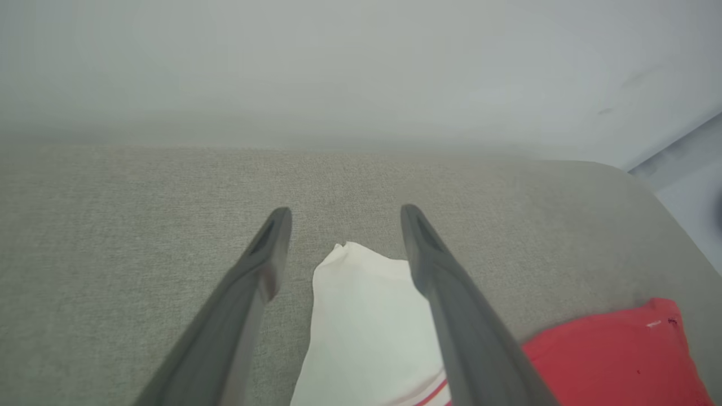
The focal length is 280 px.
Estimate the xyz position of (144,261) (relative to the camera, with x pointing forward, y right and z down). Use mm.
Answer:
(205, -162, 52)

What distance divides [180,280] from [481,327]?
217 mm

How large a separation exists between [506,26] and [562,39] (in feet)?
0.37

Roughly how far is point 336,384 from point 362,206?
0.529 ft

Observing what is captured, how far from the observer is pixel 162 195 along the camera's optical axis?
24.7 cm

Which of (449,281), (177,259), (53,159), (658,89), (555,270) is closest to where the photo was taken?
(449,281)

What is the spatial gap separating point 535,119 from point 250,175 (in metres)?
0.56

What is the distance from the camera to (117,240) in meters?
0.21

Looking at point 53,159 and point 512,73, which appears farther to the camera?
point 512,73

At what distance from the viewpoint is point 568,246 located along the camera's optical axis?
0.34 meters

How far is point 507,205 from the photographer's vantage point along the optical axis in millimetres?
363

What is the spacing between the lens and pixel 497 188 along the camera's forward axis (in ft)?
1.26

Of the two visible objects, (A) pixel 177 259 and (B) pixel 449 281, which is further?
(A) pixel 177 259

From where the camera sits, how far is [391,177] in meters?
0.34

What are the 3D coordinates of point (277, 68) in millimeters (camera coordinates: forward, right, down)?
(384, -115, -174)

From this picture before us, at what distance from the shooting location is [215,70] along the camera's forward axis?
0.37 meters

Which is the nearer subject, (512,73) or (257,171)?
(257,171)

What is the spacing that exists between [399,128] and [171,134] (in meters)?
0.38

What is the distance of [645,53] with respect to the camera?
47.3 centimetres

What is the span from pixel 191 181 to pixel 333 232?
14.5cm

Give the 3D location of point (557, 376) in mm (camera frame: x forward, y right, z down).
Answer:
(229, 170, 159)

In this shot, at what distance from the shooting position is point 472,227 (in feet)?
1.05

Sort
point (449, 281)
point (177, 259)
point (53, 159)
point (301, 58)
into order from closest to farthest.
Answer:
point (449, 281)
point (177, 259)
point (53, 159)
point (301, 58)
